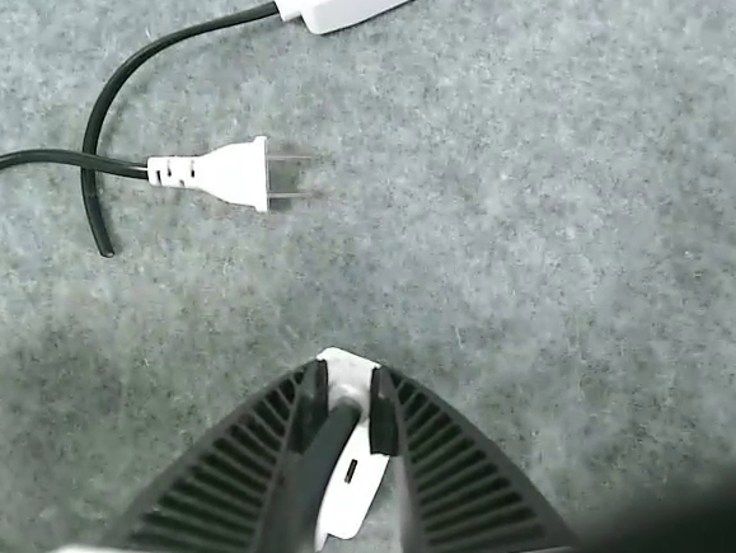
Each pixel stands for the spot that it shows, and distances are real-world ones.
**Question:** Compute the norm of the vector from the spot at pixel (384,84) to the spot at pixel (482,259).
**Answer:** Straight line: 74 mm.

**Question:** Find the distance between the spot at pixel (322,52) and the camera.
**Answer:** Its depth is about 217 mm.

**Question:** Between the spot at pixel (342,197) and the spot at pixel (393,543), what's the distance?
**Answer:** 115 mm

**Question:** Please report the distance between the lens and the spot at pixel (384,84).
**Answer:** The depth is 212 mm.

**Question:** The spot at pixel (393,543): more than 95 mm from the lens or not? Reply YES or NO.
**Answer:** YES.

**Question:** What's the straight distance from the spot at pixel (528,265) over to the spot at pixel (322,52)?
**Answer:** That's roughly 109 mm.

